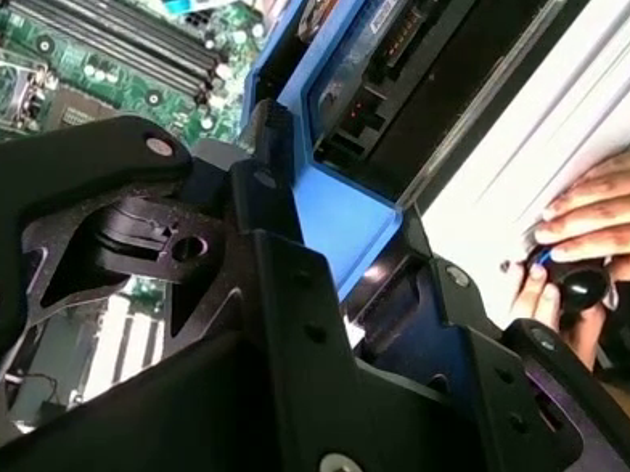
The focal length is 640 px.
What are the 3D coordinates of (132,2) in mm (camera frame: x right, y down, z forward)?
(-111, -142, 375)

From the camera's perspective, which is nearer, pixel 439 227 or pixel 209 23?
pixel 209 23

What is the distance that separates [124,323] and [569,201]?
0.35 meters

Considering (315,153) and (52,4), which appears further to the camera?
(52,4)

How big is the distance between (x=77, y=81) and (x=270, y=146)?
31.5 cm

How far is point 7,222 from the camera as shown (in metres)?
0.08

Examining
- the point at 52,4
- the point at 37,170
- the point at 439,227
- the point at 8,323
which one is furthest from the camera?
the point at 439,227

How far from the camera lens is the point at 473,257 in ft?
1.76

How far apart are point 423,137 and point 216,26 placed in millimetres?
286

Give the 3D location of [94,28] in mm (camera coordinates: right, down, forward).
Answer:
(-136, -129, 381)

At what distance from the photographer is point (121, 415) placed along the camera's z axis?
0.07 metres

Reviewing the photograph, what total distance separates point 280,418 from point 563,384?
0.07 m

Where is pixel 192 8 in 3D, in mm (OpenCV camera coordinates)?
(-67, -123, 336)

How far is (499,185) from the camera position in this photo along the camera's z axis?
0.50 m

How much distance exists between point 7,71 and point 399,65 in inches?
13.47

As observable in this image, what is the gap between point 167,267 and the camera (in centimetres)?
10.9

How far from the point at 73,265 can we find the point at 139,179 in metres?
0.02

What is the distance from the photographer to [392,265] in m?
0.14

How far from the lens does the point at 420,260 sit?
0.436 ft

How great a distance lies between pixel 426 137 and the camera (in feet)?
0.46

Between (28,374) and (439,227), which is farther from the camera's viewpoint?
(439,227)

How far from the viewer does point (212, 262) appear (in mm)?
113

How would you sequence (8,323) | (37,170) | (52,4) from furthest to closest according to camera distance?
(52,4) > (37,170) > (8,323)
